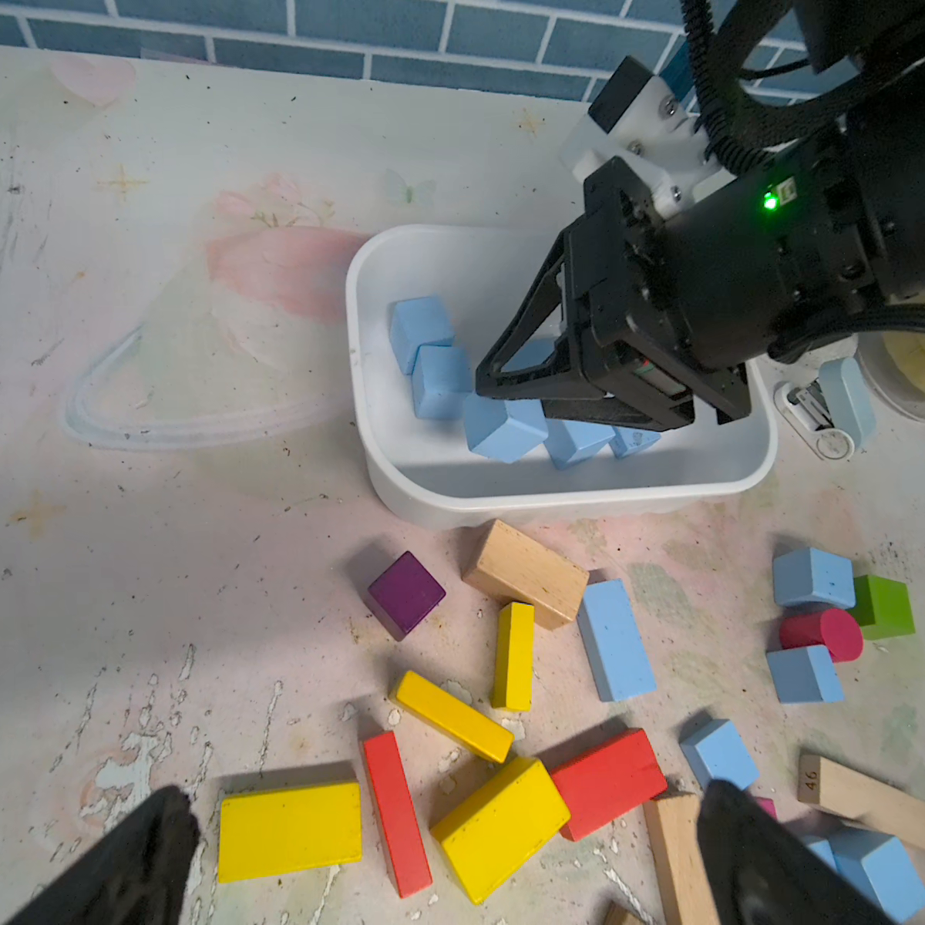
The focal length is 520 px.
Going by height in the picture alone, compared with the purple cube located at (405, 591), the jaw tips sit lower.
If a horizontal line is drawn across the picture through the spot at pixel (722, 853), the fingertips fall above it.
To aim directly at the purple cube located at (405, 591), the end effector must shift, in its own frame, down.
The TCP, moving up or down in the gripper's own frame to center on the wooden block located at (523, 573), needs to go 72 mm down.
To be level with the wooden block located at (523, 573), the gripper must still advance 167 mm.
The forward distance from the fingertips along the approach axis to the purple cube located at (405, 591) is 150 mm.
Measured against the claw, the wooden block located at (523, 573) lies right.
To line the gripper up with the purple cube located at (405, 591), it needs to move 19 mm left.
